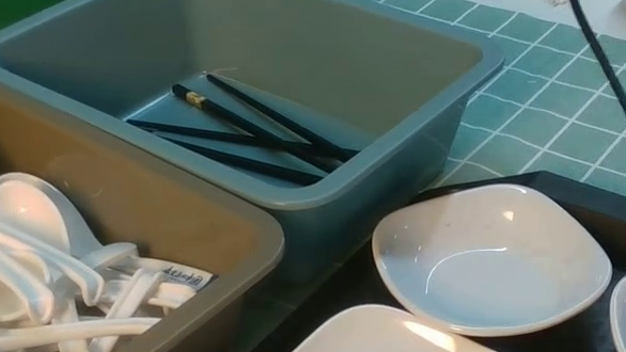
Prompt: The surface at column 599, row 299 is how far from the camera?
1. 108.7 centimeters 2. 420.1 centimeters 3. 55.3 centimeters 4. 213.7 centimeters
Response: 3

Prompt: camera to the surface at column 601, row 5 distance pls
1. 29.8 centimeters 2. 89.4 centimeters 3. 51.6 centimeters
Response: 2

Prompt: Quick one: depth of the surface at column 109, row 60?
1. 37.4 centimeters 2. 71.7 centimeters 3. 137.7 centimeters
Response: 2

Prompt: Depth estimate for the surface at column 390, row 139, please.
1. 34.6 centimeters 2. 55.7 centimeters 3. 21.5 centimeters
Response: 2

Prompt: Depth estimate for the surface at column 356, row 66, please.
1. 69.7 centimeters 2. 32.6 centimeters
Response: 1

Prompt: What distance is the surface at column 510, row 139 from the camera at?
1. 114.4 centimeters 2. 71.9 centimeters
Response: 2

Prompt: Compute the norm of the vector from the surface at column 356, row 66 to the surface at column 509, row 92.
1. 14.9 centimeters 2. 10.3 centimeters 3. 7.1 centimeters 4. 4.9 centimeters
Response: 1

